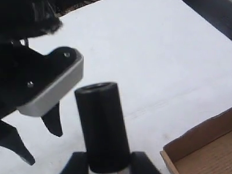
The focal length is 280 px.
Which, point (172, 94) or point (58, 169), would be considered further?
point (172, 94)

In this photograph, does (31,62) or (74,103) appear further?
(74,103)

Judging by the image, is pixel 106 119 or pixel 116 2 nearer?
pixel 106 119

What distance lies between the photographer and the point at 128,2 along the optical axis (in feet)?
2.339

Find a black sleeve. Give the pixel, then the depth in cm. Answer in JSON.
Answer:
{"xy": [102, 126], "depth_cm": 11.1}

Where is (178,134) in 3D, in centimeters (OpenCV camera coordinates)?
(9.0, 6.8, 41.4)

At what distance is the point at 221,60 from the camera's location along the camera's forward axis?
0.495 meters

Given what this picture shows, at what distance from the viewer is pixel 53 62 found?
0.239m

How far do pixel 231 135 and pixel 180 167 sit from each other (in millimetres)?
83

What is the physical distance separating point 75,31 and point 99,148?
599mm

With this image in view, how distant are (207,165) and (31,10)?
28.2 centimetres

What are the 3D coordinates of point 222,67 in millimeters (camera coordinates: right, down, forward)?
(178, -33, 485)

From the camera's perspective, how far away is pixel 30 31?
0.245m

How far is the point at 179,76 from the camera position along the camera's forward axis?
495 mm

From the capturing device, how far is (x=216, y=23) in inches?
22.44

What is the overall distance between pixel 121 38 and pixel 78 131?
0.243 m

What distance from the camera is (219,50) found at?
20.26 inches

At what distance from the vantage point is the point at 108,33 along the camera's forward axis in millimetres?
640
